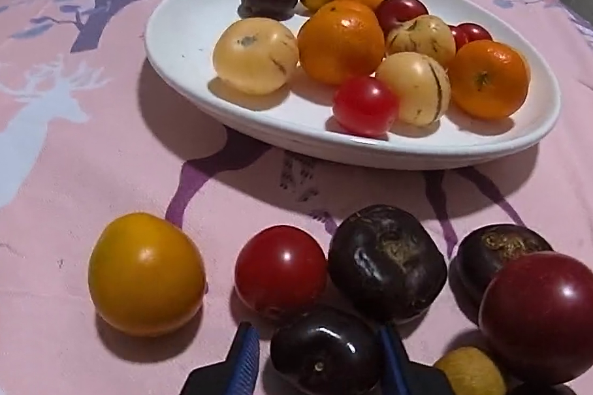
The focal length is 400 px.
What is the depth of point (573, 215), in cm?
18.3
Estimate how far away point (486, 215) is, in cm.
17.6
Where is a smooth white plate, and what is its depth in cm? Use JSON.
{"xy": [183, 32], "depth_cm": 21.6}
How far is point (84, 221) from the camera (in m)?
0.146
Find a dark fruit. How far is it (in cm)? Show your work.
Location: (389, 268)
Endpoints: (346, 219), (426, 309)
Span in the image = √((426 - 346)² + (309 - 219)²) = 120 px
True span ≈ 3.9 cm
Depth = focal length × true span / span in the image = 400 × 3.9 / 120 = 13.0 cm
